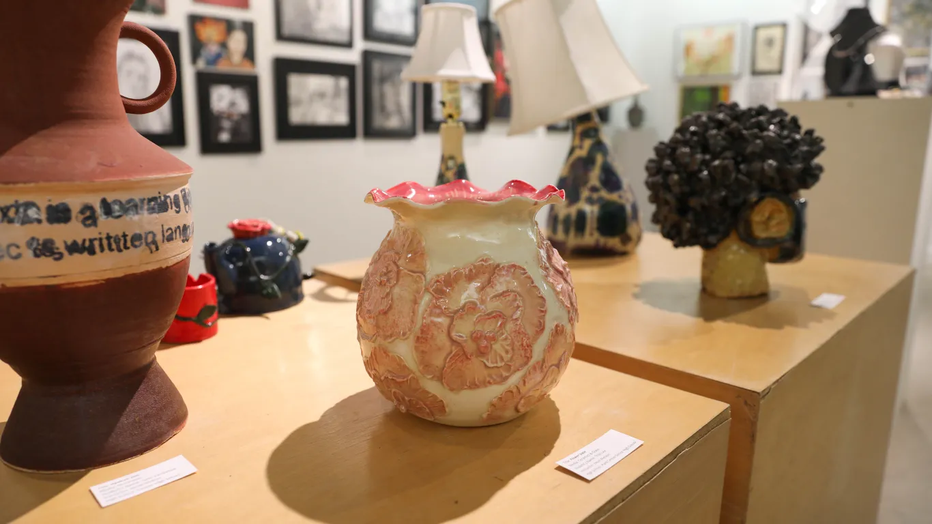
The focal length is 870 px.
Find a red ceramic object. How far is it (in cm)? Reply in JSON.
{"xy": [195, 312], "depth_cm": 109.4}
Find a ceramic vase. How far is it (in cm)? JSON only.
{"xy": [466, 303], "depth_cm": 81.7}
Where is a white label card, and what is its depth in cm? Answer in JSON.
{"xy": [142, 481], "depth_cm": 79.3}
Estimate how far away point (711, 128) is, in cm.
124.6
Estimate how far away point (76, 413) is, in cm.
81.4
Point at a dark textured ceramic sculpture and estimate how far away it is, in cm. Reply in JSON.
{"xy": [735, 193], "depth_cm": 121.8}
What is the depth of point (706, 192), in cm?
122.9
